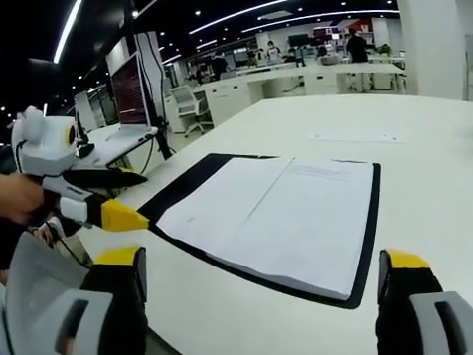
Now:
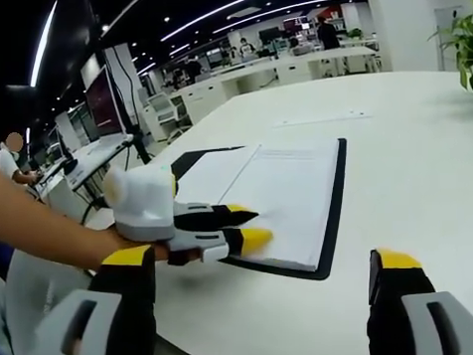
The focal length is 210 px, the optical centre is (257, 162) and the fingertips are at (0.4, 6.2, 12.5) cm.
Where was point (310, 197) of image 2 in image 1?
[345, 222]
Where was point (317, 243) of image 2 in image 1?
[350, 273]
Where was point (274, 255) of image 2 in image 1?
[304, 279]
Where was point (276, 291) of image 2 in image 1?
[304, 316]
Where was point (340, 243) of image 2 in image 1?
[371, 274]
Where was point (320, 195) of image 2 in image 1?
[355, 221]
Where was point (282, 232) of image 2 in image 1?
[314, 255]
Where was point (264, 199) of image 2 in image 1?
[297, 218]
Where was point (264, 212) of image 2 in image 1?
[297, 232]
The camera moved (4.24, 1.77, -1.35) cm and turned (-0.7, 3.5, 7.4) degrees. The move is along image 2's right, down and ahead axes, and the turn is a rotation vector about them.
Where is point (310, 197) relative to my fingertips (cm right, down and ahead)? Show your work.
In image 1: (345, 222)
Lens distortion: too large to triangulate
Depth by eye ~ 30.0 cm
Right of the camera ~ 7.8 cm
Down from the camera ~ 5.1 cm
From the fingertips = (right, down, depth) - fingertips = (7.8, 5.1, 30.0) - (0.4, 6.2, 12.5) = (7.4, -1.1, 17.5) cm
Is that point where the fingertips would close? no
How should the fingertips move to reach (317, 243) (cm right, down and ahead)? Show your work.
In image 1: (350, 273)
Lens distortion: too large to triangulate
Depth by eye ~ 22.9 cm
Right of the camera ~ 7.1 cm
Down from the camera ~ 9.5 cm
From the fingertips = (right, down, depth) - fingertips = (7.1, 9.5, 22.9) - (0.4, 6.2, 12.5) = (6.7, 3.3, 10.4) cm
Is that point where the fingertips would close? no
